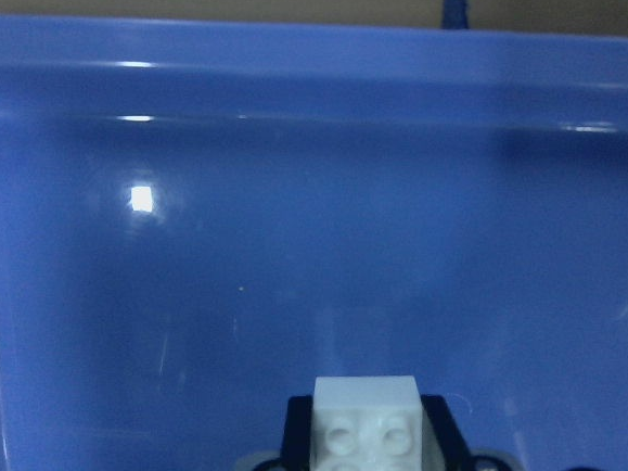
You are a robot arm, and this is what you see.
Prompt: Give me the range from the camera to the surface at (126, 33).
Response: Around 13.5 cm.

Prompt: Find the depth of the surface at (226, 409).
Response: Around 18.9 cm.

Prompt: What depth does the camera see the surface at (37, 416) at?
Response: Around 19.0 cm.

